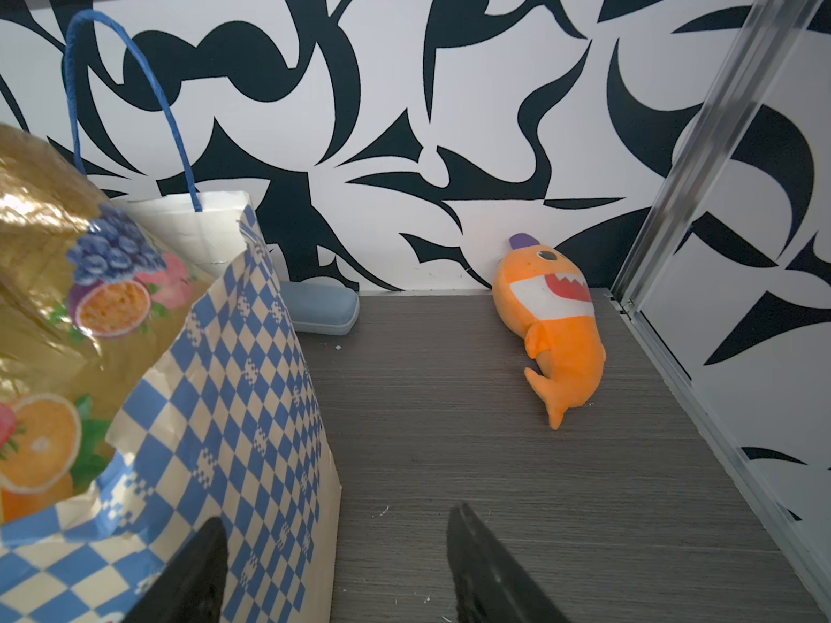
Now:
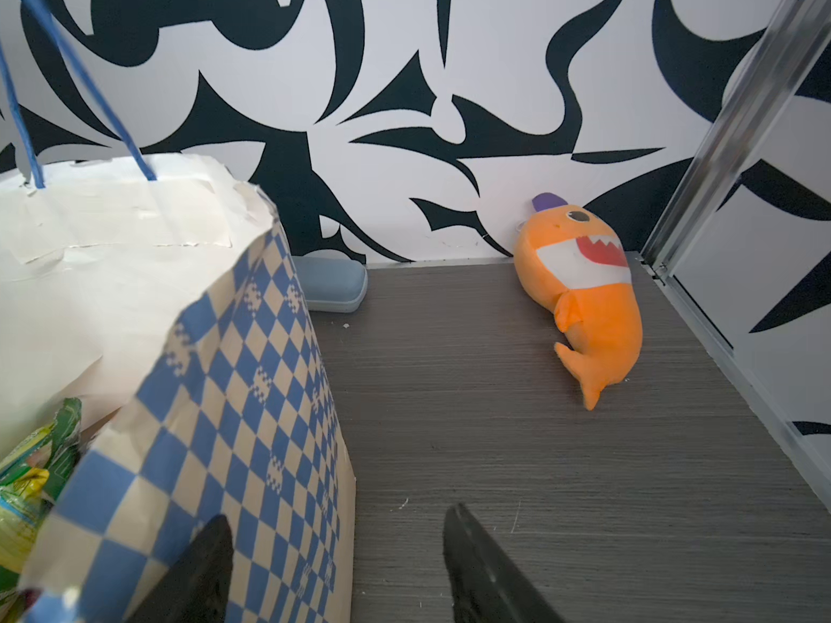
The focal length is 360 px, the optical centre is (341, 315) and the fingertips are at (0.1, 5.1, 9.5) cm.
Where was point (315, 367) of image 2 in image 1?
[297, 369]
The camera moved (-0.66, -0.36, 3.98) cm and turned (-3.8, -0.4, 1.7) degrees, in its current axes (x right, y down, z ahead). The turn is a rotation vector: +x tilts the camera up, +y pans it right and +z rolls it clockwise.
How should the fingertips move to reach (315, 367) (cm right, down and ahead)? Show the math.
In image 1: (297, 369)
Lens distortion: small, but non-square pixels can throw off triangulation
Depth by eye ≈ 16.2 cm
Right of the camera = (x − centre x) × depth ÷ focal length = (315 − 341) × 16.2 ÷ 360 = -1.2 cm
Down from the camera = (y − centre y) × depth ÷ focal length = (367 − 315) × 16.2 ÷ 360 = 2.3 cm
From the fingertips = (right, down, depth) − fingertips = (-1.2, 2.3, 16.2) − (0.1, 5.1, 9.5) = (-1.3, -2.8, 6.7) cm
Between the fingers? no
